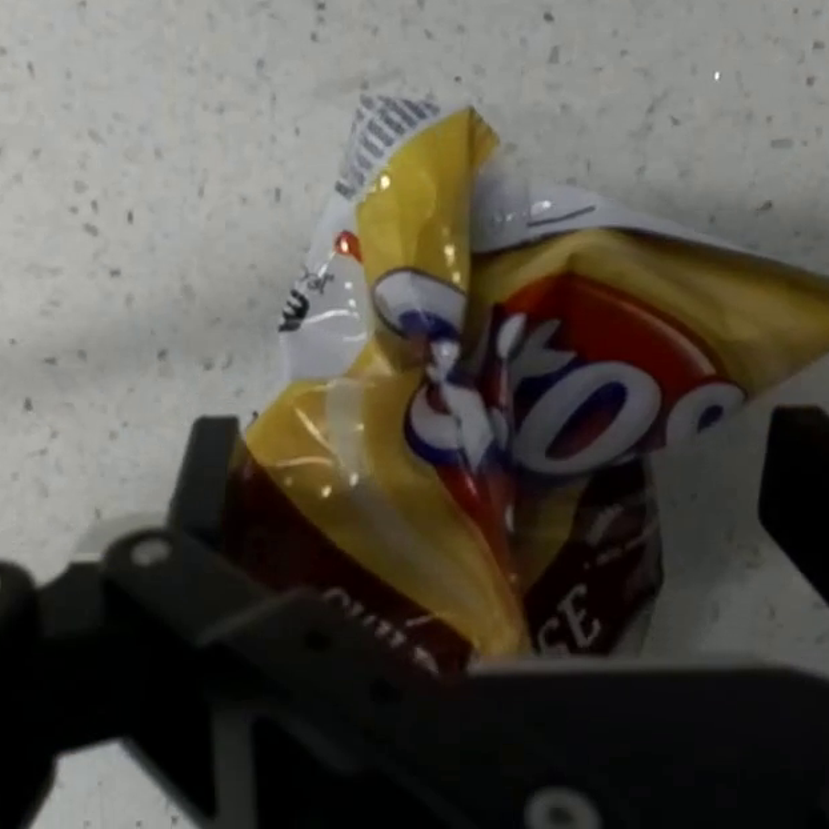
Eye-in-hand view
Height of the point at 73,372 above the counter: 0.0 inches
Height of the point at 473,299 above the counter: 2.1 inches
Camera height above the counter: 7.8 inches
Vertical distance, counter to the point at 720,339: 2.1 inches
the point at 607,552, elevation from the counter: 2.1 inches
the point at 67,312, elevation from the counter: 0.0 inches
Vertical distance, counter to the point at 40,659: 4.0 inches
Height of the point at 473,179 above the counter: 1.8 inches
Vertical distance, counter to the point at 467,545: 2.6 inches
